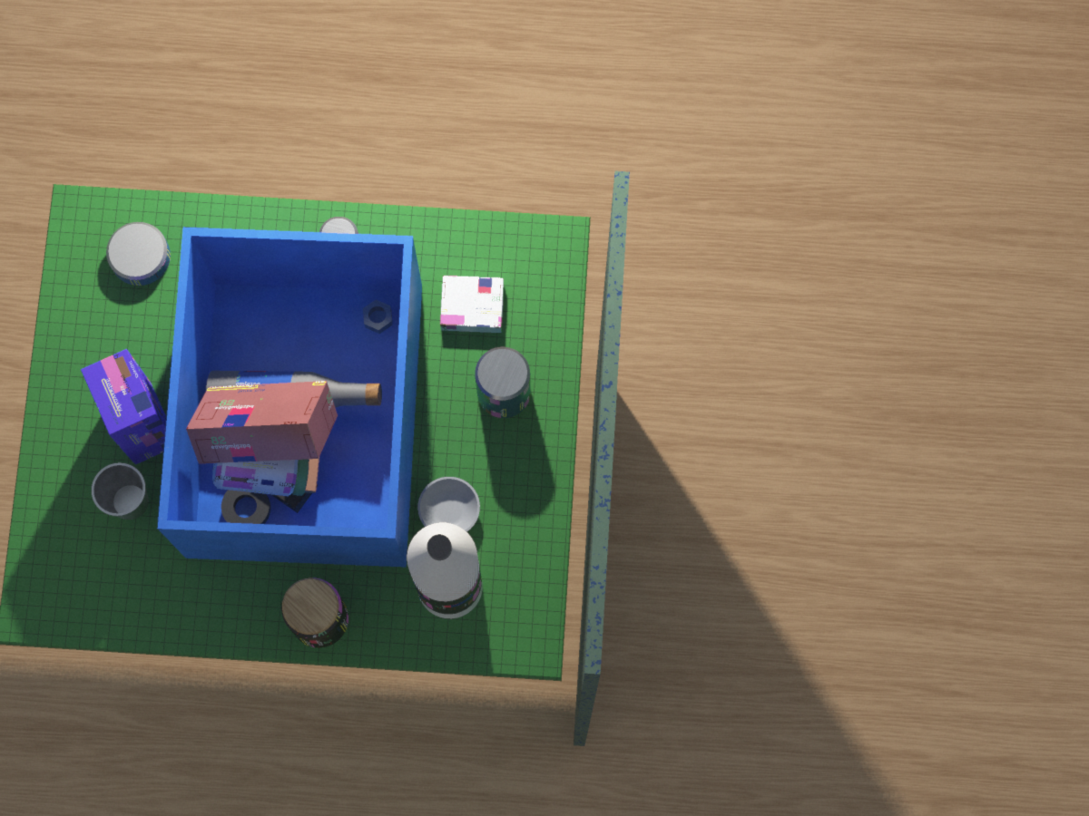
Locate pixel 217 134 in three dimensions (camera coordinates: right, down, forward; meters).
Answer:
(-0.616, -0.515, 4.036)

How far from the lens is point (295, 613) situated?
276.9 centimetres

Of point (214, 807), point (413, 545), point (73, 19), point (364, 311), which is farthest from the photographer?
point (73, 19)

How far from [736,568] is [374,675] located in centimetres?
67.3

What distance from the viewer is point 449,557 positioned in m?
2.621

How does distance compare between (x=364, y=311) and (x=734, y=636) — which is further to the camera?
(x=734, y=636)

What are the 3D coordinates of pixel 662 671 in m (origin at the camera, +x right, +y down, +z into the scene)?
(0.208, 0.467, 3.795)

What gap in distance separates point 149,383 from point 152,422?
14.4 centimetres

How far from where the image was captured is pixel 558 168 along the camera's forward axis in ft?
13.188

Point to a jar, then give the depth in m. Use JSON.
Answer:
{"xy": [315, 612], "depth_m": 2.769}

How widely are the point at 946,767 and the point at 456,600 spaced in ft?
4.424

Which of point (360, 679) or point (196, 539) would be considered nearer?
point (196, 539)

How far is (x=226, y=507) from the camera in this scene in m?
2.909

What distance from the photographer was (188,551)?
286.1 centimetres

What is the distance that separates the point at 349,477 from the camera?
2.938 metres

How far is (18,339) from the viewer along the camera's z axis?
12.928ft

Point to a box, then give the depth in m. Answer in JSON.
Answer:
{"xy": [472, 304], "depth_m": 2.971}

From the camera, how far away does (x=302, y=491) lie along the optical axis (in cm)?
283.0

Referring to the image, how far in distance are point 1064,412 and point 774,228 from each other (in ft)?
2.059
